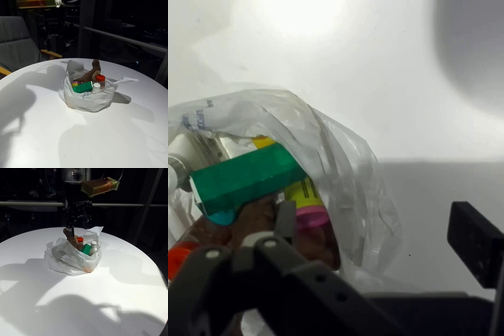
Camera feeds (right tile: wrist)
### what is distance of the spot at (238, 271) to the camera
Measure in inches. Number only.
4.3

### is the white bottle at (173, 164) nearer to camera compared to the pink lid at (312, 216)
yes

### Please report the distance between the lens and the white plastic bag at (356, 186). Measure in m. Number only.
0.378

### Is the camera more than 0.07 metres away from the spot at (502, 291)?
yes

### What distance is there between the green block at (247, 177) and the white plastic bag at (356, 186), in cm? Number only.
12.3

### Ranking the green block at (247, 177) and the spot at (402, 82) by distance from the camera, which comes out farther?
spot at (402, 82)

